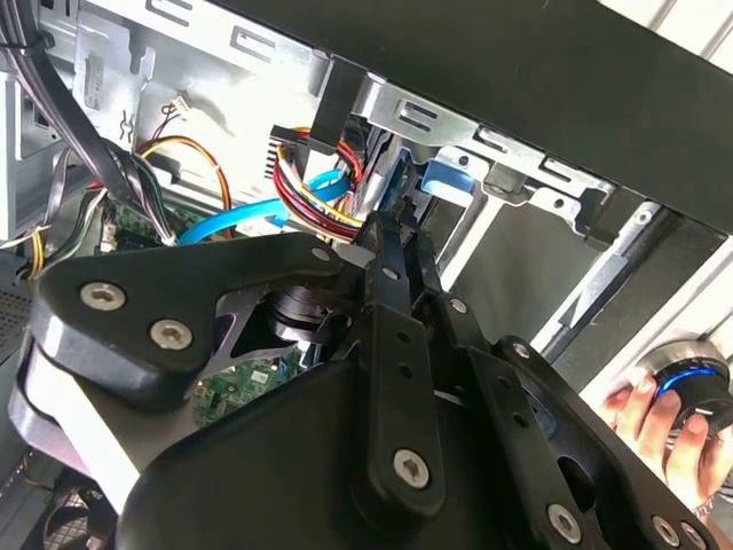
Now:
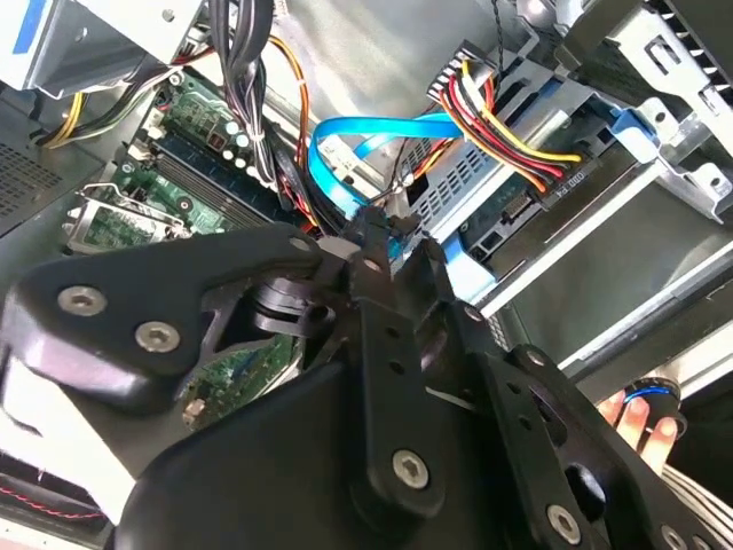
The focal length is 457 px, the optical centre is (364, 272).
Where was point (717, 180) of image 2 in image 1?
[560, 201]
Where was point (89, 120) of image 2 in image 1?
[60, 246]
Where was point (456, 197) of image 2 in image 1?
hidden
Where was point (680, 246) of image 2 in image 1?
[583, 258]
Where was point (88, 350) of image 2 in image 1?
on the gripper
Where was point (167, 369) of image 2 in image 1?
on the gripper
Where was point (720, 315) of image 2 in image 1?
[617, 336]
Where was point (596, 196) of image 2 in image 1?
[447, 242]
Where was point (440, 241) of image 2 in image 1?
hidden
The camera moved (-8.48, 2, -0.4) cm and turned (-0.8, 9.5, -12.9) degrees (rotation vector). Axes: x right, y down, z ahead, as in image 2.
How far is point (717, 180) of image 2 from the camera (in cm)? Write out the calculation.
Match in image 1: (560, 201)
Lens distortion: small
Corrected for the turn = (560, 201) rotated by (0.8, -9.5, 12.9) degrees = (487, 234)
Shift in x = 487 - 717 = -230 px
Pixels from centre = 487 - 364 = 123 px
Depth = (focal length · move right - pixels from centre · move ahead) / shift = (457 · (-8.48) - 123 · (-0.4)) / (-230) = (-3875.36 - (-49.2)) / (-230) = -3826.16 / (-230) = 16.6 cm
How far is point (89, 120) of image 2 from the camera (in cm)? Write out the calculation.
Match in image 1: (60, 246)
Lens distortion: small
Corrected for the turn = (60, 246) rotated by (0.8, -9.5, 12.9) degrees = (-47, 150)
Shift in x = -47 - 89 = -136 px
Pixels from centre = -47 - 364 = -411 px
Depth = (focal length · move right - pixels from centre · move ahead) / shift = (457 · (-8.48) - (-411) · (-0.4)) / (-136) = (-3875.36 - 164.4) / (-136) = -4039.76 / (-136) = 29.7 cm
